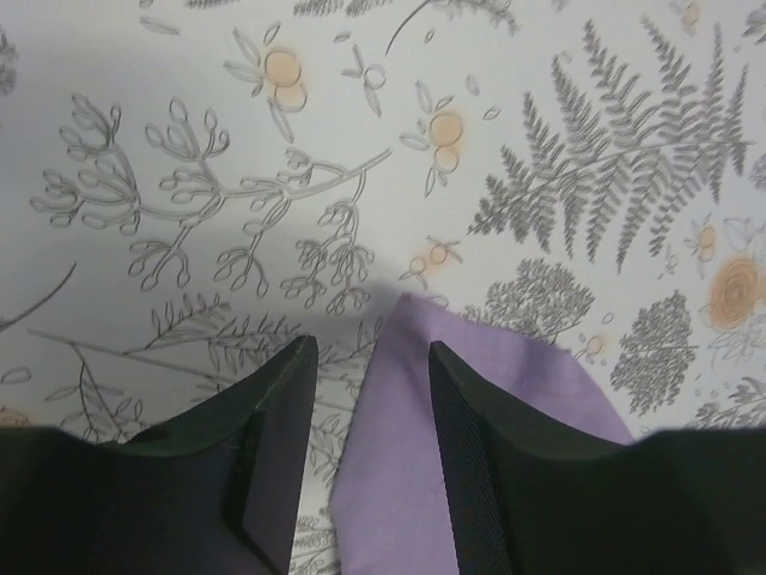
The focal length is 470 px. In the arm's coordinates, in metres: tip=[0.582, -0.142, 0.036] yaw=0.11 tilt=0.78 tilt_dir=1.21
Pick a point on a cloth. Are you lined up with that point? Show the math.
Cloth: pixel (389, 512)
Where the gripper would land if it went straight down: (350, 334)
Error right in the image ≈ 0.018 m
Error up in the image ≈ -0.077 m
Image right, in the arm's axes = (cos(yaw), sin(yaw)) = (cos(0.11), sin(0.11)) = (0.994, 0.110)
Image up, in the arm's axes = (-sin(yaw), cos(yaw)) = (-0.110, 0.994)
Move = error right × image right + error up × image up = 0.018 × (0.994, 0.110) + (-0.077) × (-0.110, 0.994) = (0.026, -0.075) m
New position = tip + move = (0.582, -0.142) + (0.026, -0.075) = (0.608, -0.217) m
Length of the move = √(0.026² + (-0.075)²) = 0.079 m
Lined up (within 0.02 m)? 0.079 ≥ 0.02, so no
